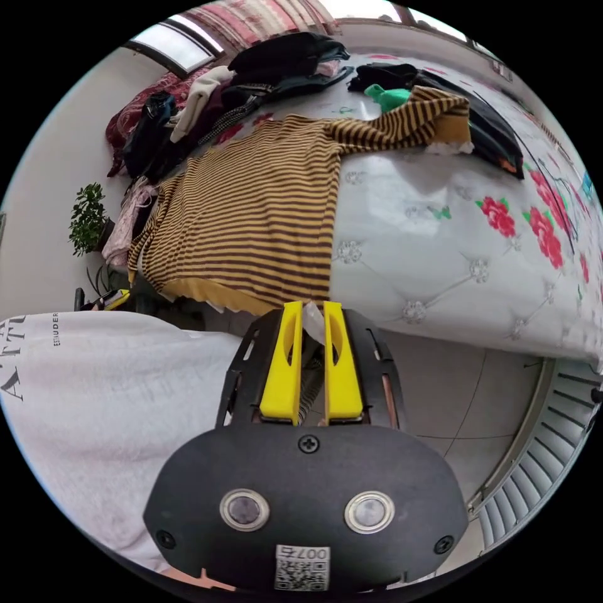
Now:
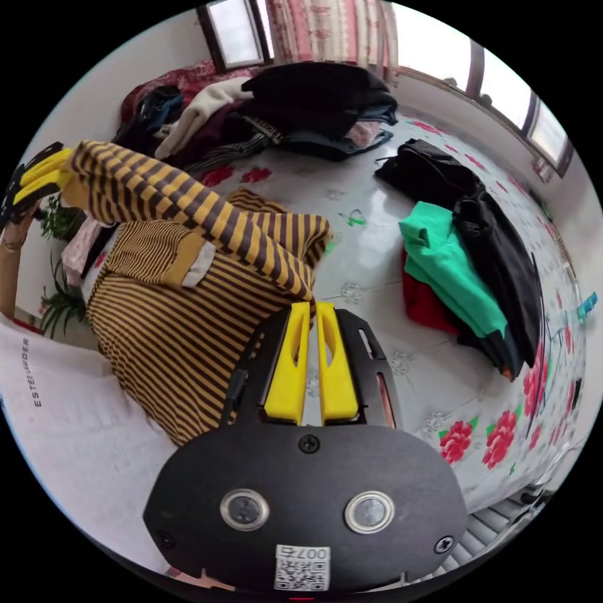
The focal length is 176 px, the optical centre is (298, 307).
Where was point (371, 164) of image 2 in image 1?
[344, 86]
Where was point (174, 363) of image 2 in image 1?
[241, 215]
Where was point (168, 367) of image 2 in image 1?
[235, 222]
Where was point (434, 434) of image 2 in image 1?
[472, 202]
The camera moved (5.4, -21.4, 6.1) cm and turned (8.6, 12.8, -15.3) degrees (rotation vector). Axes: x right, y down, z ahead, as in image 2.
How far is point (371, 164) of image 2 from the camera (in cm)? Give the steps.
Match in image 1: (344, 86)
Lens distortion: too large to triangulate
Depth by eye ≈ 30.8 cm
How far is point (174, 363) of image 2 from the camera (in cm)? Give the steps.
Match in image 1: (241, 215)
Lens distortion: too large to triangulate
Depth by eye ≈ 19.6 cm
